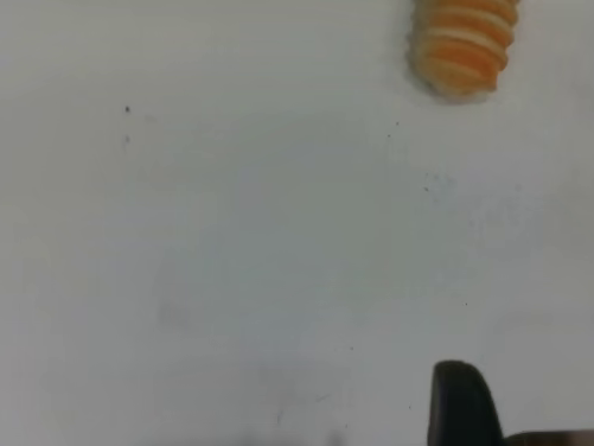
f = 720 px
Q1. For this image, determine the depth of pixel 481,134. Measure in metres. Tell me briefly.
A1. Somewhere near 0.477 m.

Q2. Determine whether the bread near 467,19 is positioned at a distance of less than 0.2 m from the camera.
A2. No

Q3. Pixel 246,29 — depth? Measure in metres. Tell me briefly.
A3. Around 0.490 m.

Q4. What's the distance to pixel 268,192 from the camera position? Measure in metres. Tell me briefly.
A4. Pixel 268,192 sits about 0.459 m away.

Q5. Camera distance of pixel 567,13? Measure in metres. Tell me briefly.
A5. The depth is 0.505 m.

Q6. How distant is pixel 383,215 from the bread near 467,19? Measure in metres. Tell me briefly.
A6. I'd say 0.132 m.

